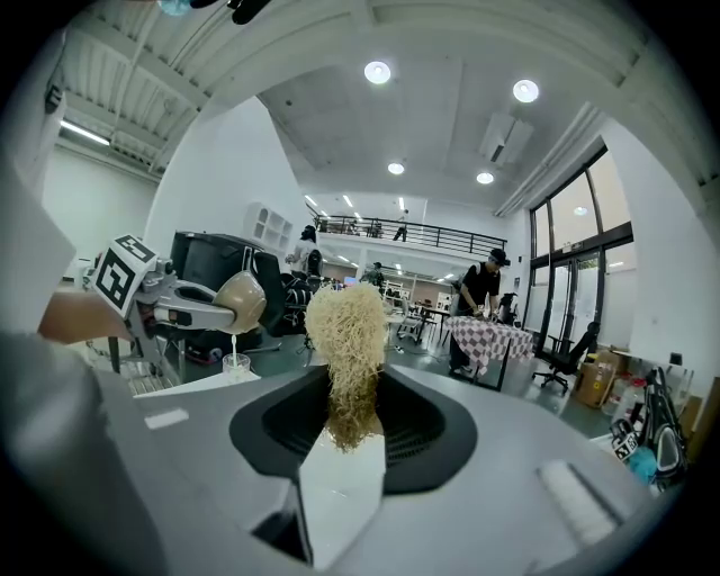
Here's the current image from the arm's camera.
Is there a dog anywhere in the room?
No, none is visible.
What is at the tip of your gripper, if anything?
A pale, stringy, tangled mass
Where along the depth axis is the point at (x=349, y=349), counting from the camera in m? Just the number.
0.10
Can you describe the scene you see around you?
This is a bright, high-ceilinged indoor workspace with round ceiling lights, tall windows on the right and a railed upper level at the back. Several people are around the room, including one in dark clothes by a table with a checked cloth. On the left, a device with black-and-white markers is near a tan rounded container and a clear cup.
